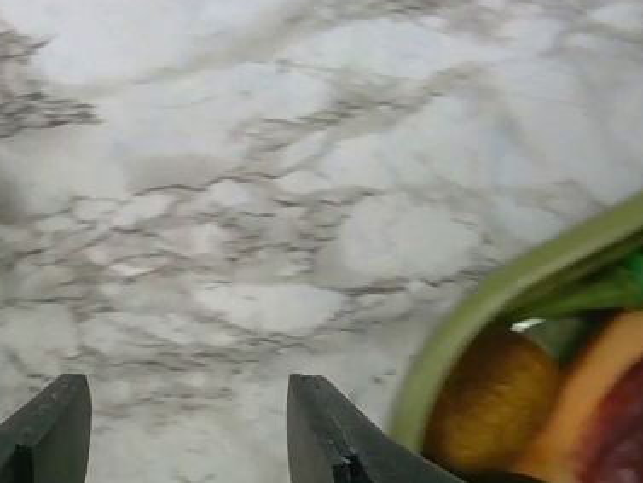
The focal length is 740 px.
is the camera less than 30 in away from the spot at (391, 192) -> yes
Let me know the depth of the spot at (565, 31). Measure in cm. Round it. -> The spot at (565, 31) sits about 39 cm away.
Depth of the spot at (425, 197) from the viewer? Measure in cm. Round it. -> Roughly 38 cm from the viewpoint.
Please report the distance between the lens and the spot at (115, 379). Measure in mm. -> 372 mm, roughly.
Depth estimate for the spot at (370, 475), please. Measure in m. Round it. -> The camera is 0.09 m from the spot at (370, 475).
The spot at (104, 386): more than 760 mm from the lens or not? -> no
